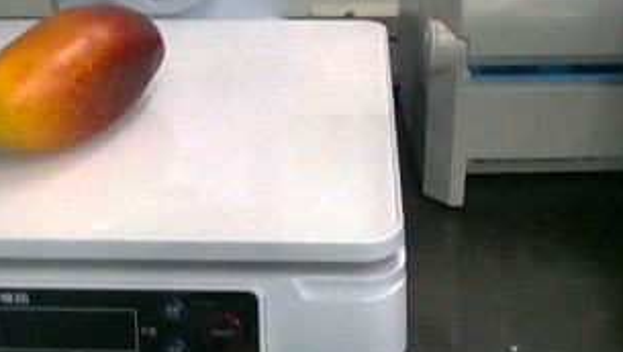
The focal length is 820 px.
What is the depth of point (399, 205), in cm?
36.6
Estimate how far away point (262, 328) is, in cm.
34.7
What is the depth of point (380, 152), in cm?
40.7
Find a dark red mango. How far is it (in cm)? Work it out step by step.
Pixel: (60, 80)
Endpoints: (24, 33), (101, 133)
Span in the image = √((101 - 24)² + (133 - 33)²) = 126 px
Real span ≈ 5.8 cm
Depth = focal length · real span / span in the image = 820 · 5.8 / 126 = 37.7 cm
